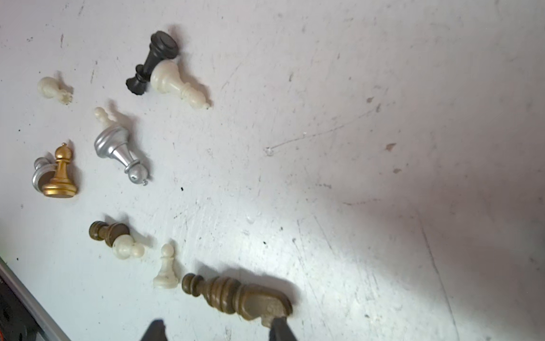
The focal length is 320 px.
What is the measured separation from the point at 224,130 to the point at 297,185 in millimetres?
51

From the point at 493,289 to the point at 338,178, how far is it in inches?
2.58

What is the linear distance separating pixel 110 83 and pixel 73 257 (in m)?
0.14

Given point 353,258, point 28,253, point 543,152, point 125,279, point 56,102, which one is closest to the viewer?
point 543,152

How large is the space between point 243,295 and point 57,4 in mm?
275

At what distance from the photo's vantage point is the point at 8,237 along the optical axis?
309 millimetres

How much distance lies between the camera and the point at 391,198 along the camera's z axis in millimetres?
147

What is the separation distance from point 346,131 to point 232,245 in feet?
0.28

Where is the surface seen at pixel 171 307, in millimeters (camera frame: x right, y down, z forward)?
(-68, 84, 208)

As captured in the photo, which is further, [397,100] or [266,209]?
[266,209]

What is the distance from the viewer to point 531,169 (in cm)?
12.7

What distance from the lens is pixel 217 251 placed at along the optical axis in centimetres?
18.8

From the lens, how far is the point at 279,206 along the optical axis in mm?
170

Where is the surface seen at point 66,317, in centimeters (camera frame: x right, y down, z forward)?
(-18.3, 12.2, 26.4)

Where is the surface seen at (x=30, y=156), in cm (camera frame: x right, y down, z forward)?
(-24.0, -1.3, 28.1)

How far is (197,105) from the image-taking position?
0.18 meters

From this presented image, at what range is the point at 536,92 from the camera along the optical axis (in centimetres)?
12.5

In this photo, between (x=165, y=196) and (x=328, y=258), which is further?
(x=165, y=196)

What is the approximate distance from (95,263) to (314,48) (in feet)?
0.72

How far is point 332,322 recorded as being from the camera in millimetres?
161

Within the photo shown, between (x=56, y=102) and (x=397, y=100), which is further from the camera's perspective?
(x=56, y=102)

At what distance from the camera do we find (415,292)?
5.73 inches

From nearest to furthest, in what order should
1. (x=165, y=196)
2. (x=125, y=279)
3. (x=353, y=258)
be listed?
(x=353, y=258), (x=165, y=196), (x=125, y=279)
